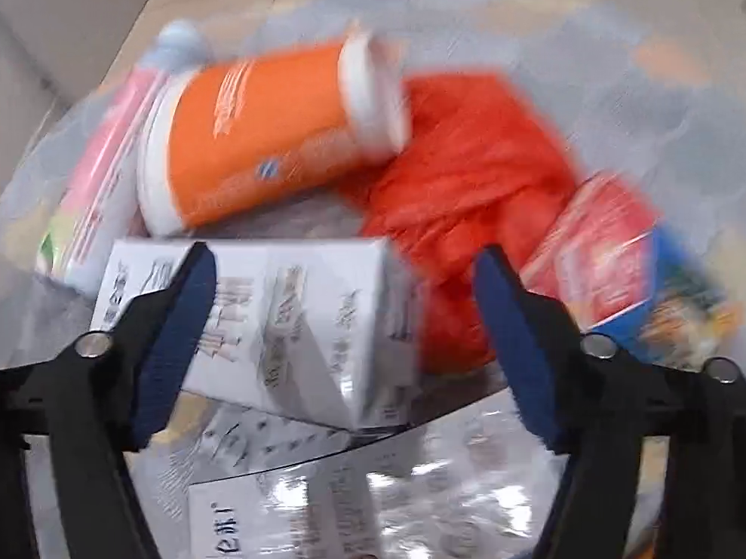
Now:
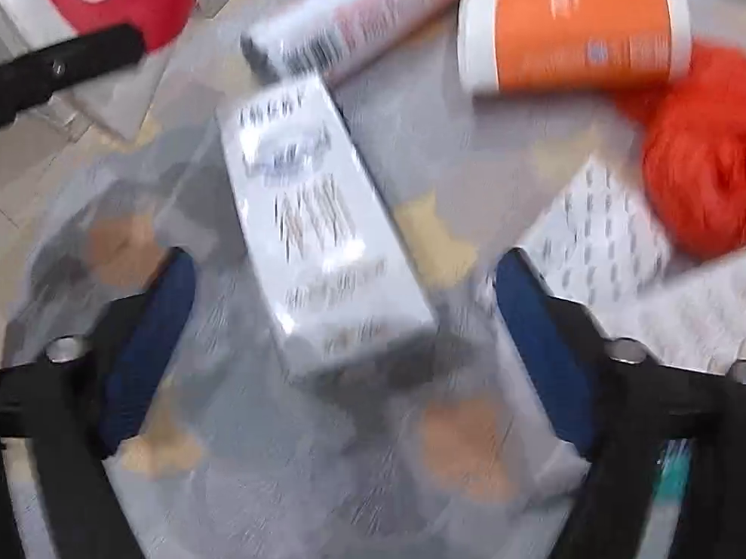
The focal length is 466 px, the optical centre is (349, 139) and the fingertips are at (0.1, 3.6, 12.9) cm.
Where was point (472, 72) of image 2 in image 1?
[157, 225]
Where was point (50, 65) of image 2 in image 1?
out of view
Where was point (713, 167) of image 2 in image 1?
[435, 274]
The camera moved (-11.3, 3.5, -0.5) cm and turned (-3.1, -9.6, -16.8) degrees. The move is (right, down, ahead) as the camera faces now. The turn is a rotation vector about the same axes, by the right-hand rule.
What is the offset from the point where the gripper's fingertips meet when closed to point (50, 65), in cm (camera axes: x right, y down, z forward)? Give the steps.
In image 1: out of view, so can't triangulate
Estimated depth ≈ 13.6 cm
Right of the camera ≈ -10.4 cm
Down from the camera ≈ -2.6 cm
From the fingertips = (right, down, depth) - fingertips = (-10.4, -2.6, 13.6) - (0.1, 3.6, 12.9) = (-10.5, -6.2, 0.7) cm
Between the fingers? no
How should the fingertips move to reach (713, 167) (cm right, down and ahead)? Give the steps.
In image 1: (435, 274)
Lens distortion: too large to triangulate
Estimated depth ≈ 15.1 cm
Right of the camera ≈ 15.3 cm
Down from the camera ≈ 1.2 cm
From the fingertips = (right, down, depth) - fingertips = (15.3, 1.2, 15.1) - (0.1, 3.6, 12.9) = (15.2, -2.4, 2.2) cm
Between the fingers? no
